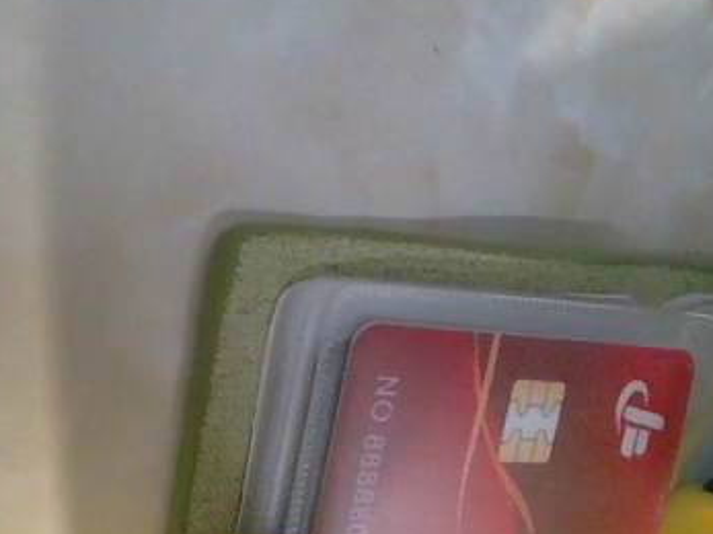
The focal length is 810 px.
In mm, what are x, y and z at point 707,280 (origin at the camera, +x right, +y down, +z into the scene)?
(60, 2, 147)

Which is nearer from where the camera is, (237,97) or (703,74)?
(237,97)

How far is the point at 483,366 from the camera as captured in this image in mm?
101

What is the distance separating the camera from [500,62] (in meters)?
0.10

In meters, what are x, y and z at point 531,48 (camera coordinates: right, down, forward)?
(0.022, -0.028, 0.106)

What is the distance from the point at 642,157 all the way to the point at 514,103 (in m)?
0.03

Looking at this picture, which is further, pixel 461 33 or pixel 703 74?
pixel 703 74

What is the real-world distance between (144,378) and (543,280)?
0.06 metres

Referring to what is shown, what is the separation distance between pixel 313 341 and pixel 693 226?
0.08m

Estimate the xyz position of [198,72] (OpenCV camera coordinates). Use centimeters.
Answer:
(-1.5, -1.9, 7.6)

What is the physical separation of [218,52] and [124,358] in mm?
31

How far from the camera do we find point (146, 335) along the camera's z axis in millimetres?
80

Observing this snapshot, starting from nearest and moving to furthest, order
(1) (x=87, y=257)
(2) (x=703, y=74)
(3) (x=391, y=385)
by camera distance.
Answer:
(1) (x=87, y=257) → (3) (x=391, y=385) → (2) (x=703, y=74)

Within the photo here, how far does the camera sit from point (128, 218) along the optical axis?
75 mm

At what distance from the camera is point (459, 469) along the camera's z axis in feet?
0.34

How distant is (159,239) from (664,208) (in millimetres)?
91

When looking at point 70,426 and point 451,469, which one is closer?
point 70,426

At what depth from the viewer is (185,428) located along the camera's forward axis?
86 millimetres

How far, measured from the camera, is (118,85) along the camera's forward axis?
2.81 inches

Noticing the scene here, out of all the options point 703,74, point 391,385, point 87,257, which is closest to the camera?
point 87,257

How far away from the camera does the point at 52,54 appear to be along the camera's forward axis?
0.220 feet

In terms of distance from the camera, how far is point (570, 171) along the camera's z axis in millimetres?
118

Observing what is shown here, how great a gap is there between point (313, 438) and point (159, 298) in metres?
0.03
